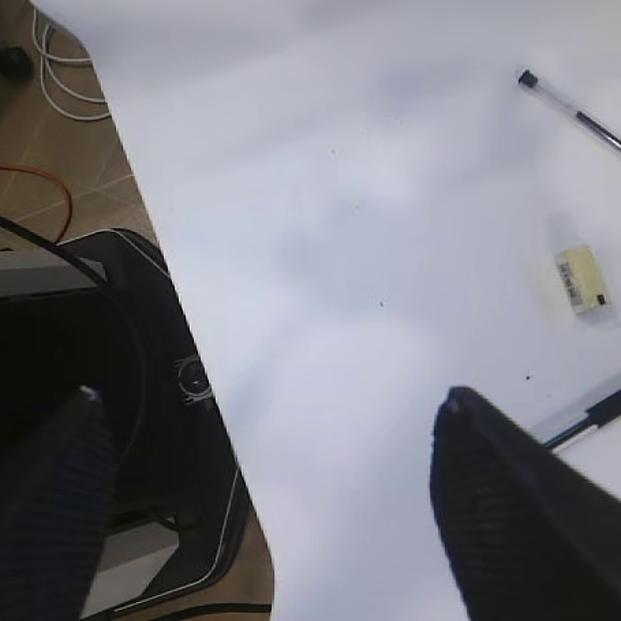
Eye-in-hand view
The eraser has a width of 2.1 cm.
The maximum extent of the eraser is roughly 3.3 cm.
